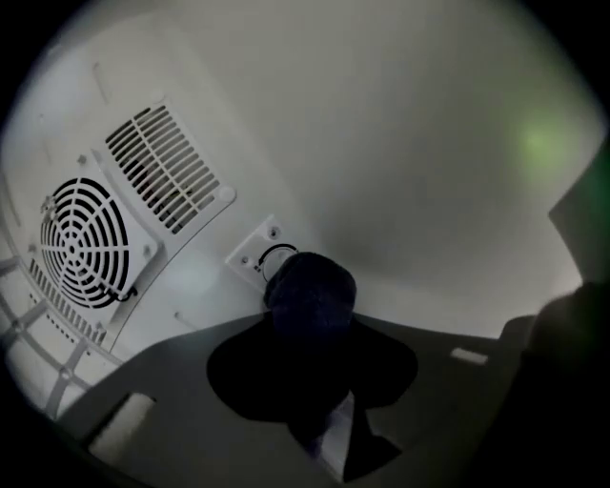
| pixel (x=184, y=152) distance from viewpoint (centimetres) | 7.1 |
